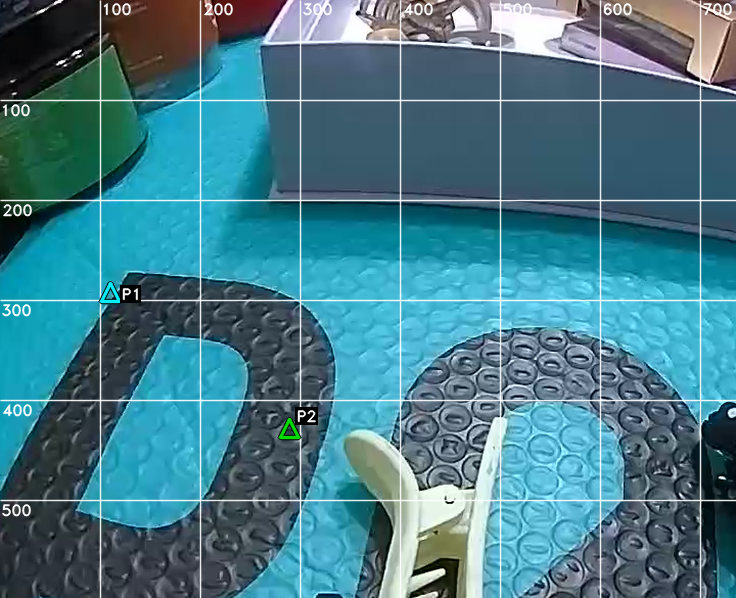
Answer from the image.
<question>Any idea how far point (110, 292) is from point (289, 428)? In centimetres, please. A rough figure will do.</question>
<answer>About 8 cm</answer>
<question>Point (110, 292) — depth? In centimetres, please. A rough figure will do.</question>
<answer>About 19 cm</answer>
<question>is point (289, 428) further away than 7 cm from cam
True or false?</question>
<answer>True</answer>
